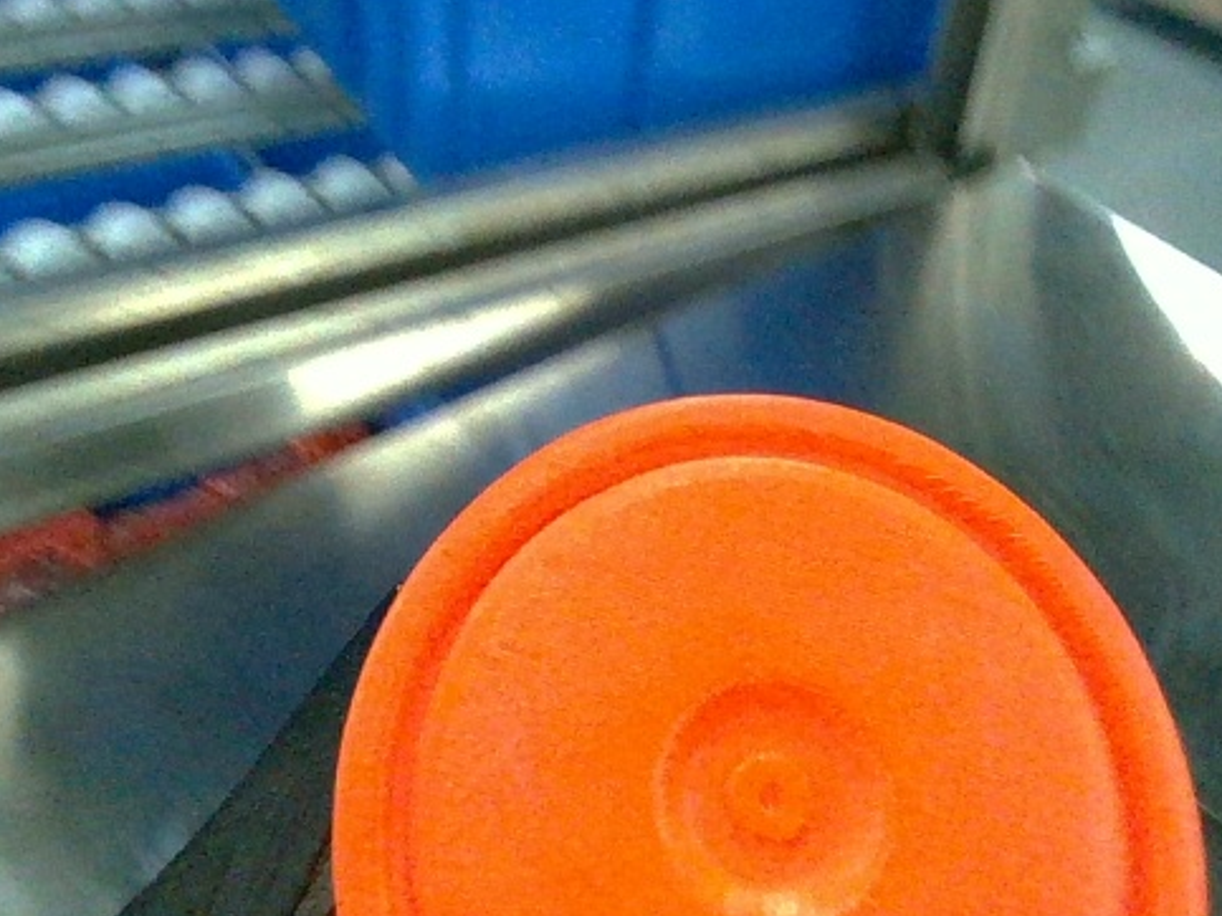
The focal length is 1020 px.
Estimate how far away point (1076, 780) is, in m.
0.06
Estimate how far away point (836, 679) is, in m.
0.06
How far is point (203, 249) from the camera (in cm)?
43.2
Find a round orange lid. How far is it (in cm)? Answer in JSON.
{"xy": [745, 692], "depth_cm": 6.2}
